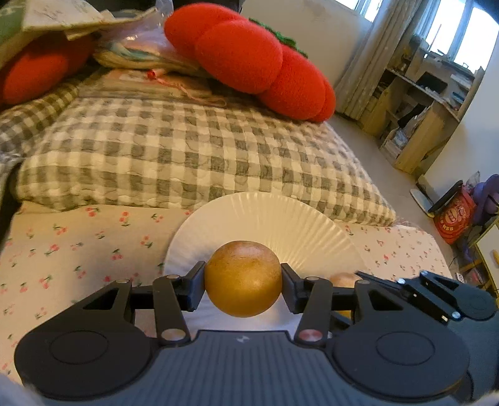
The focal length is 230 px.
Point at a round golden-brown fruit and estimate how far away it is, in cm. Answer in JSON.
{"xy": [243, 278], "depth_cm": 12.2}
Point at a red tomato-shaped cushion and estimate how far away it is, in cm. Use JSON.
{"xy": [249, 59], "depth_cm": 27.1}
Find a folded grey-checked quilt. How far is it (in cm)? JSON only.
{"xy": [187, 156], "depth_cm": 25.1}
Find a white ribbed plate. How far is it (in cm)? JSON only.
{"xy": [281, 225], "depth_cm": 25.6}
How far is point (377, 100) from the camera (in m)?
1.771
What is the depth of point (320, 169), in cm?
31.3
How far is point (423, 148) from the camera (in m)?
1.454
